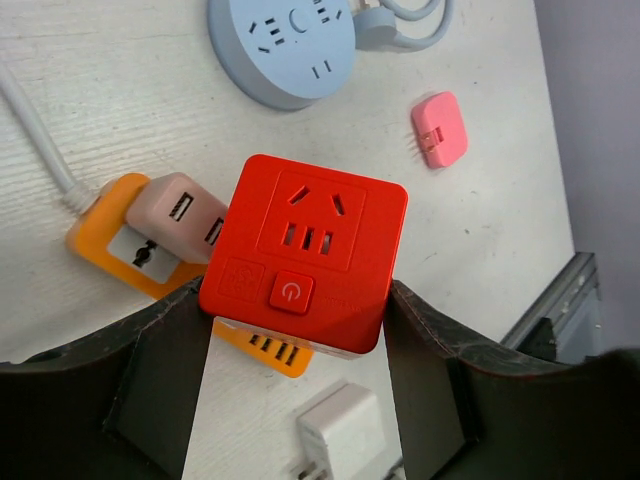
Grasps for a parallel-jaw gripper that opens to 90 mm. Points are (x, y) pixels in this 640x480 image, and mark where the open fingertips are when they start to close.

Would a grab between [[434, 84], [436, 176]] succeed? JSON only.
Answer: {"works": true}

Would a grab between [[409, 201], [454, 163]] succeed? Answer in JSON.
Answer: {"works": false, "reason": "slips"}

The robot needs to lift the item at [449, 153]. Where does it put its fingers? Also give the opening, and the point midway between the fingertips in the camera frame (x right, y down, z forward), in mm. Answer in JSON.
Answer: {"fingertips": [[416, 94], [453, 166]], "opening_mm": 85, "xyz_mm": [121, -110, 384]}

